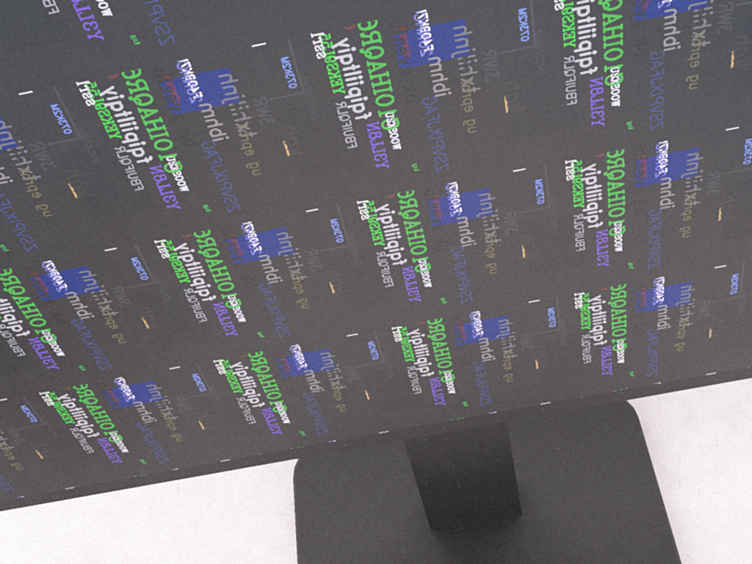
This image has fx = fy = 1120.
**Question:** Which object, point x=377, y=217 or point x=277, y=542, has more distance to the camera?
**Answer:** point x=277, y=542

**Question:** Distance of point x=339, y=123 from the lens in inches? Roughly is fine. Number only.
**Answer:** 16

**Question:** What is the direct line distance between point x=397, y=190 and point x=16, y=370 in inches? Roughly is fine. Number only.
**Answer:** 8

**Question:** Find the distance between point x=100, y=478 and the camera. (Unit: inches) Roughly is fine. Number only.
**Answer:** 23

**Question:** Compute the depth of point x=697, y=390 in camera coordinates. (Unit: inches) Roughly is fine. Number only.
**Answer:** 28

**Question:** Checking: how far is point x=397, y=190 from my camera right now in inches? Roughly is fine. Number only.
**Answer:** 17

